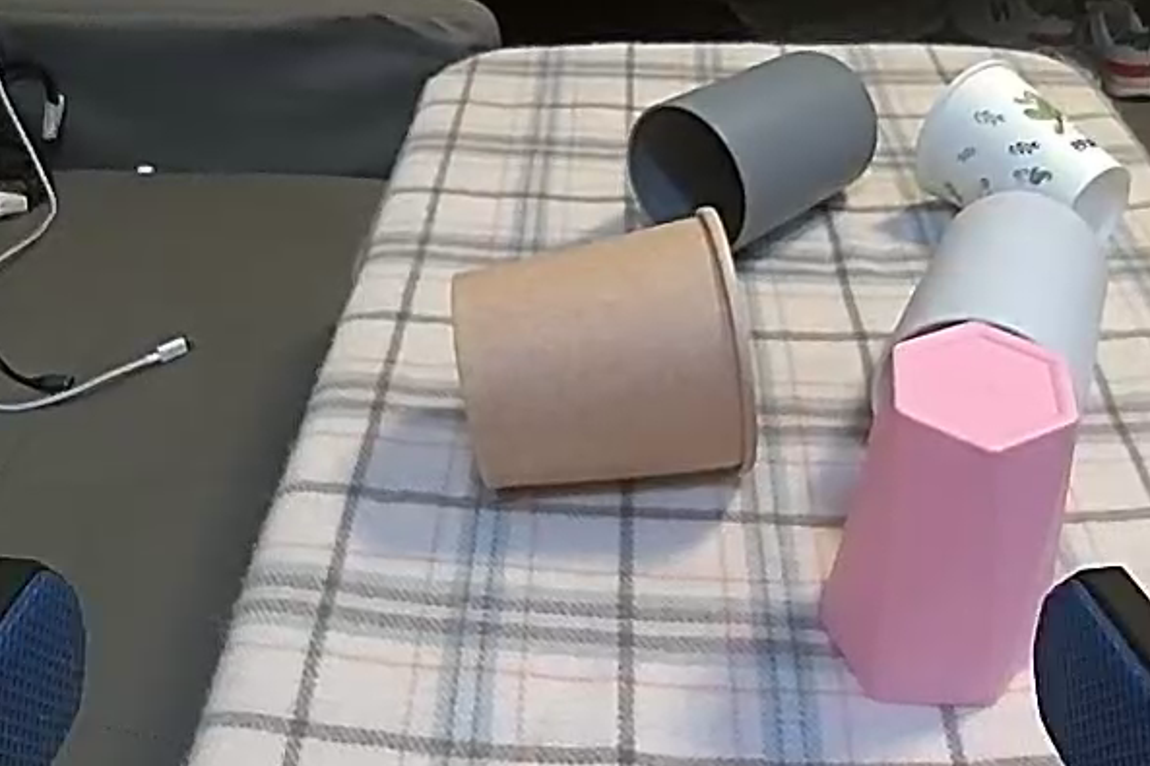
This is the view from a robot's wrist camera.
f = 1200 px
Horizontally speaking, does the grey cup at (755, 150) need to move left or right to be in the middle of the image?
left

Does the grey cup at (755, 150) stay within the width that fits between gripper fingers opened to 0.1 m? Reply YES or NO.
YES

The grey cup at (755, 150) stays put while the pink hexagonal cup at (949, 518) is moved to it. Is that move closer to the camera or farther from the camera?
farther

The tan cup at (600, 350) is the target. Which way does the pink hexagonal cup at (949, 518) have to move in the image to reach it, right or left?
left

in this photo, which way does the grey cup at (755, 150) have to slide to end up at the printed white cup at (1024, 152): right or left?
right

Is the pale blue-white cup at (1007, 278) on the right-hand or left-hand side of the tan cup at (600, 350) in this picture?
right

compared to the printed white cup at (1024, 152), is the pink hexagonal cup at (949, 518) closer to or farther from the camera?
closer

